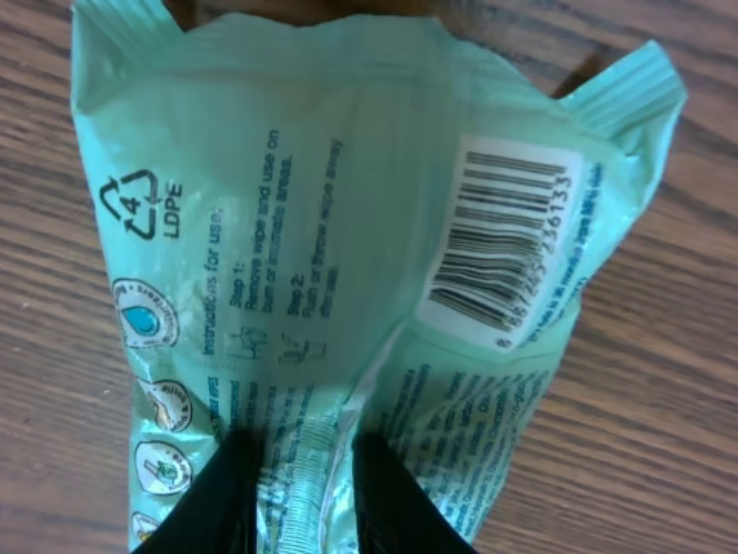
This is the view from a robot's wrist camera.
[request] If a divider is placed between the white barcode label at (511, 217) and the teal packet at (366, 208), on which side of it in the image does the white barcode label at (511, 217) end up, right or left?
A. left
B. right
[reply] B
[request] If this photo were flipped horizontally, which side of the teal packet at (366, 208) would the white barcode label at (511, 217) appear on, right or left?
A. left
B. right
[reply] A
